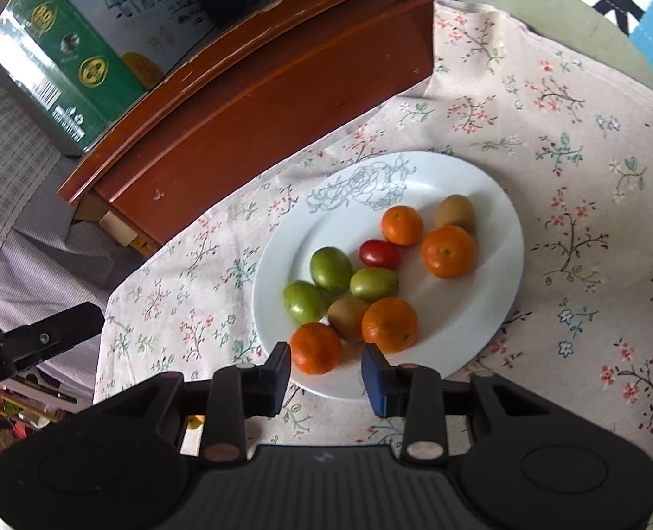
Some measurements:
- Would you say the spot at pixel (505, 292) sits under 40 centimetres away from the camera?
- yes
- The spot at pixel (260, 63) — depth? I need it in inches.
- 10.9 inches
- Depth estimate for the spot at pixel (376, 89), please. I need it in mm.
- 320 millimetres
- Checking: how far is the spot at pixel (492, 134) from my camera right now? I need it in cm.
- 25.6 centimetres
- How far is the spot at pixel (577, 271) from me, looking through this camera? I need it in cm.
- 16.8 centimetres
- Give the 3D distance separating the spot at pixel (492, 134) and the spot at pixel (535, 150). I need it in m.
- 0.047 metres
